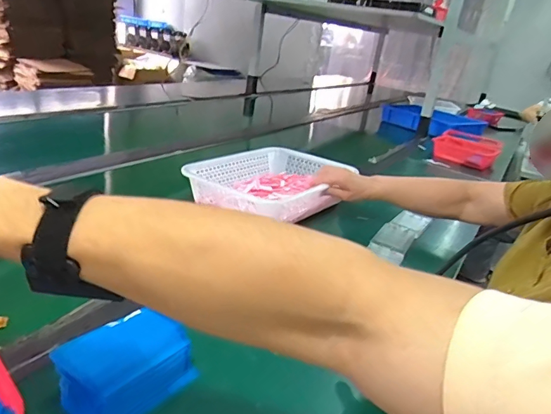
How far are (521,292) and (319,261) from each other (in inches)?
26.44

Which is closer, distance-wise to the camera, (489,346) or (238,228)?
(489,346)

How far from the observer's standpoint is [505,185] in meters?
0.891

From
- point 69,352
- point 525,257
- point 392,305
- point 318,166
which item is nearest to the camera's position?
point 392,305

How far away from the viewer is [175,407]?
18.71 inches

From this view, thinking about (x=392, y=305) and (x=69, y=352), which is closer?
(x=392, y=305)

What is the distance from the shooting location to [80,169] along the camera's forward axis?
1101mm

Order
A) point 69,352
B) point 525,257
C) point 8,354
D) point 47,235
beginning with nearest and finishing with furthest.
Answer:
point 47,235 < point 69,352 < point 8,354 < point 525,257

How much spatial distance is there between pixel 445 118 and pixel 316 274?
7.888ft

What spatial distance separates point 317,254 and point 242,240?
1.65 inches

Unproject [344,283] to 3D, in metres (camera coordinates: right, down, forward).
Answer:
(0.036, 0.040, 0.231)

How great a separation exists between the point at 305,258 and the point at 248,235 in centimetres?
3.4

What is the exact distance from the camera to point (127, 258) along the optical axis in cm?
25.3

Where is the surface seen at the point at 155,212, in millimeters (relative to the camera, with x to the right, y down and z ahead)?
(-71, 3, 261)

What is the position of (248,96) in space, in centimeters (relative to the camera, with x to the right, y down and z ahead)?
(-17.5, -72.8, 288.7)

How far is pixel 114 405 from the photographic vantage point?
41.7 centimetres

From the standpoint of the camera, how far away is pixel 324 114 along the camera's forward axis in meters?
2.512

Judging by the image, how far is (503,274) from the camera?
772 mm

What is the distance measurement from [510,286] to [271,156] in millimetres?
652

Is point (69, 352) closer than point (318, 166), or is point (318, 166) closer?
point (69, 352)

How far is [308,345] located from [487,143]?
1916 mm

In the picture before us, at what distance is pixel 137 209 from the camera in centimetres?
26.3

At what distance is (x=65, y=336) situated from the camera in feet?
1.717
